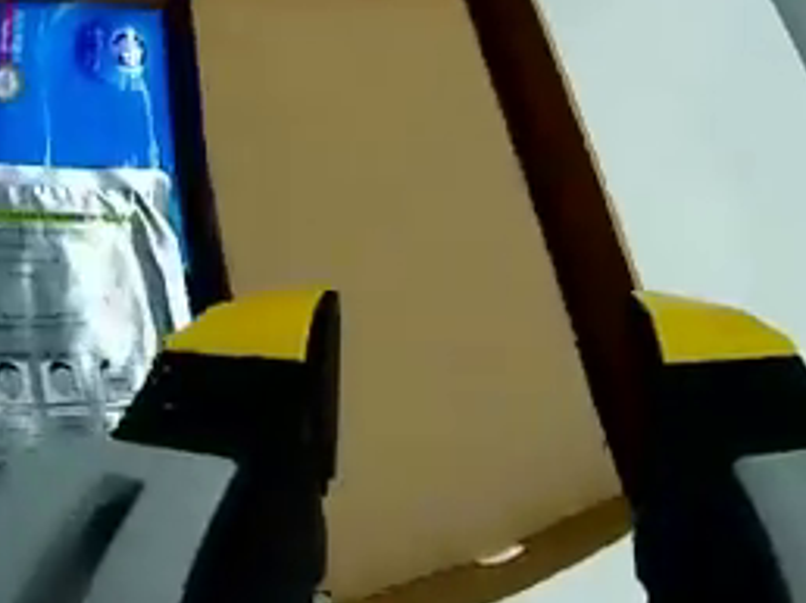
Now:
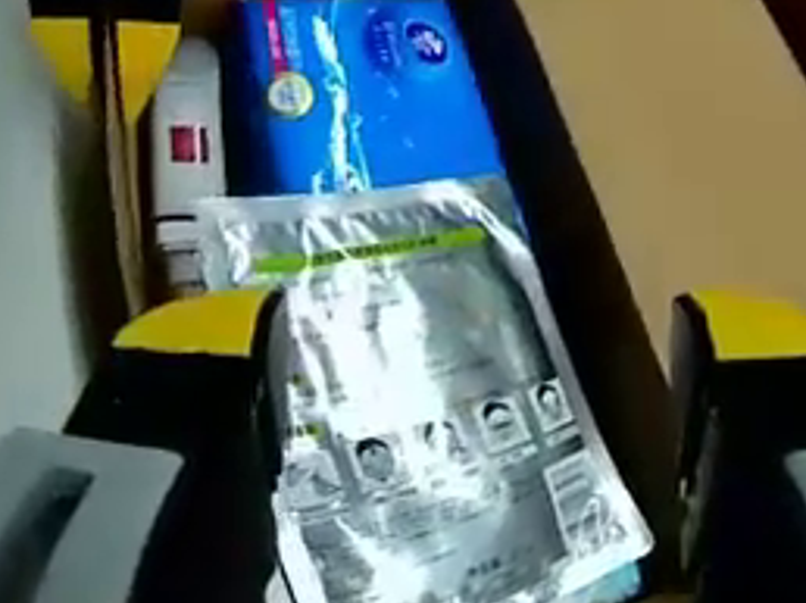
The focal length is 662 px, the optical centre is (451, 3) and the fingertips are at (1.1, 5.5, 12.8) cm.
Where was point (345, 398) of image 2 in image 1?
out of view
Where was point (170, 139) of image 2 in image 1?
out of view
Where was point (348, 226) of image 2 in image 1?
[20, 194]
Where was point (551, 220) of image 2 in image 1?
[198, 215]
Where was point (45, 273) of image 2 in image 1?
out of view
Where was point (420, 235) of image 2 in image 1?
[79, 210]
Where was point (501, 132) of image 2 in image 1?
[175, 135]
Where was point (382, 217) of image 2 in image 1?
[50, 191]
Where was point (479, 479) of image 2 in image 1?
[90, 418]
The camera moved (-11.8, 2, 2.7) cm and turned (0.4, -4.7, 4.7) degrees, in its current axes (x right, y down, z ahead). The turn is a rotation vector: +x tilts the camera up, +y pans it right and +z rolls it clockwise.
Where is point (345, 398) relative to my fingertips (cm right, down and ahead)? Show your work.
Same point in image 1: out of view, so can't triangulate
Depth by eye ≈ 17.3 cm
Right of the camera ≈ -3.2 cm
Down from the camera ≈ 12.0 cm
From the fingertips = (right, down, depth) - fingertips = (-3.2, 12.0, 17.3) - (1.1, 5.5, 12.8) = (-4.3, 6.5, 4.5) cm
Between the fingers? no
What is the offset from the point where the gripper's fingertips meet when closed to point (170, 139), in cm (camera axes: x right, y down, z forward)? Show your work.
Same point in image 1: out of view, so can't triangulate
Depth by eye ≈ 23.2 cm
Right of the camera ≈ -10.7 cm
Down from the camera ≈ 5.1 cm
From the fingertips = (right, down, depth) - fingertips = (-10.7, 5.1, 23.2) - (1.1, 5.5, 12.8) = (-11.8, -0.4, 10.4) cm
Between the fingers? no
